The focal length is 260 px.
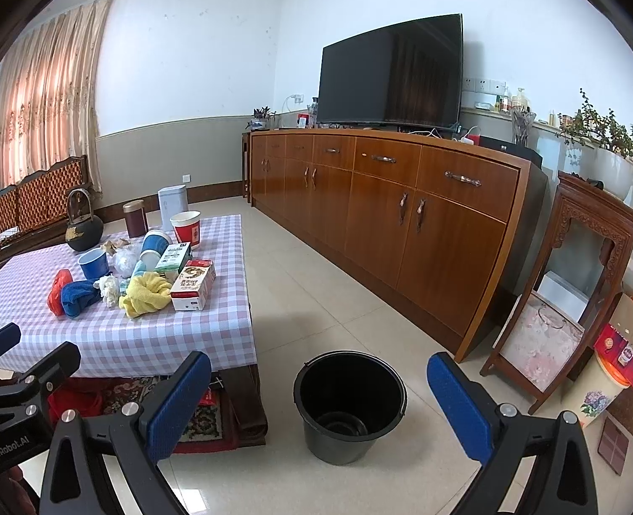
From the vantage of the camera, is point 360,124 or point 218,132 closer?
point 360,124

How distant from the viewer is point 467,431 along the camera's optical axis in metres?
0.062

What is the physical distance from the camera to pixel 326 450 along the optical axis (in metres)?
0.455

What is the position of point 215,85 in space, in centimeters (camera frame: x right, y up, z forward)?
(-109.4, 191.0, 221.6)

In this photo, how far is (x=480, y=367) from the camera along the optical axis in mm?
799

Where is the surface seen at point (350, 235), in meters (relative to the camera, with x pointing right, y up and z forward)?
(0.172, 0.112, 1.300)

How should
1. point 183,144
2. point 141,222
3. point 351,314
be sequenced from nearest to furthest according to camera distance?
point 141,222, point 351,314, point 183,144

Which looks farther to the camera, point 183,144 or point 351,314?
point 183,144

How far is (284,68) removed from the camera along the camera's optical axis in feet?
7.484

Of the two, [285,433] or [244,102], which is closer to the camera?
[285,433]

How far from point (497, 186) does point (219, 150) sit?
2.718 meters

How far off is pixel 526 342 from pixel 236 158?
3.002 metres

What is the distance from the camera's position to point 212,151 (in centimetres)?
253.5

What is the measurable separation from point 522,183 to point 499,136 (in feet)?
1.699

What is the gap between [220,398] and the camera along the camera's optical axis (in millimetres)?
569

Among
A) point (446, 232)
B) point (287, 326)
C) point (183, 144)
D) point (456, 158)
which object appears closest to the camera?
point (456, 158)

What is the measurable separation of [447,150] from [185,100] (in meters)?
2.649

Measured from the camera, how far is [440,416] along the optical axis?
626mm

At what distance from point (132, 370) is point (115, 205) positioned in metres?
2.743

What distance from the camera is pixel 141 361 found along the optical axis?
0.318 metres

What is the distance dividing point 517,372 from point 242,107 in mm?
3186

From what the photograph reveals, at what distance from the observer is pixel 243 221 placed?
6.957 feet

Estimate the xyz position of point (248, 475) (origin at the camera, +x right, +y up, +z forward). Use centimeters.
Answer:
(-17.3, -53.8, 45.7)
